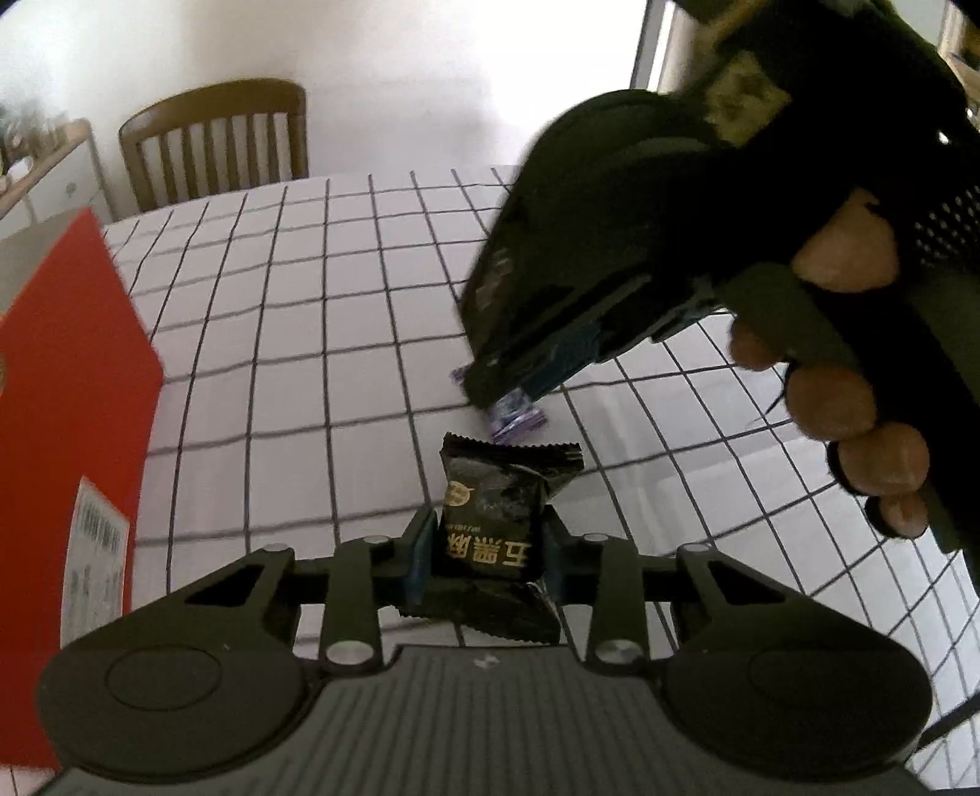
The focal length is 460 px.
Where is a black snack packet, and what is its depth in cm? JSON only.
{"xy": [498, 490], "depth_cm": 12.8}
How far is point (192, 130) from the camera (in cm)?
67.4
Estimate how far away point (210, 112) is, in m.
0.65
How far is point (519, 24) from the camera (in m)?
0.73
